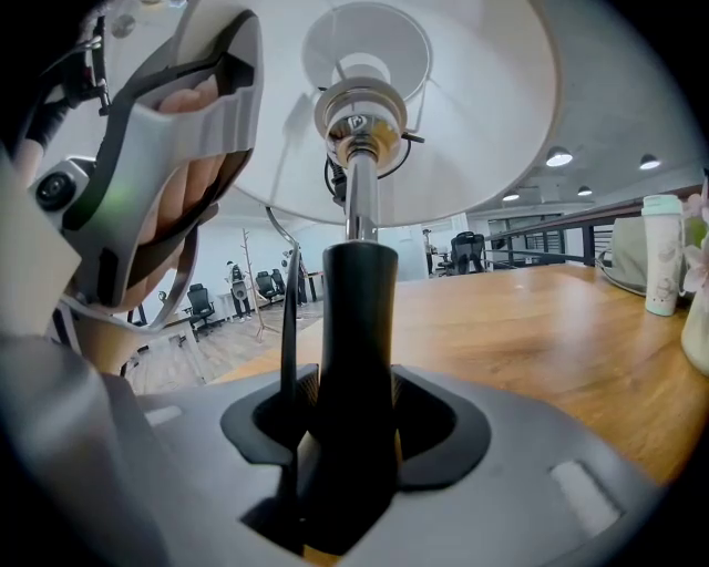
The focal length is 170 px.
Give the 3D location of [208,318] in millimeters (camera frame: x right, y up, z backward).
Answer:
(-3658, -920, -3337)

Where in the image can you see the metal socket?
(357, 122)

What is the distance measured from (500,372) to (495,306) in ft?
0.765

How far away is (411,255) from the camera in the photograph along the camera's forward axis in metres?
3.926

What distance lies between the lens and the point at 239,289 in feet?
10.840

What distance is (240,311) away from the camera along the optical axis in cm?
342.8

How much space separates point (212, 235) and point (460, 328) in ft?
17.699

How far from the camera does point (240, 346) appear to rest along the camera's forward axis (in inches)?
84.39

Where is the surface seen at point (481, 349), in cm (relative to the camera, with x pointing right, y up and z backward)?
(18.0, -9.7, -19.8)

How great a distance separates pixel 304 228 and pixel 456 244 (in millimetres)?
4343

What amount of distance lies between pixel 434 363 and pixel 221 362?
251.4 centimetres

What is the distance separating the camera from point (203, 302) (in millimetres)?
3201

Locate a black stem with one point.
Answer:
[357,333]

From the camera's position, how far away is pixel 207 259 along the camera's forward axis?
347.7 centimetres

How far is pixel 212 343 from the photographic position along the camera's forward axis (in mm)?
2278

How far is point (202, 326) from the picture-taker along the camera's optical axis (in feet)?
10.506
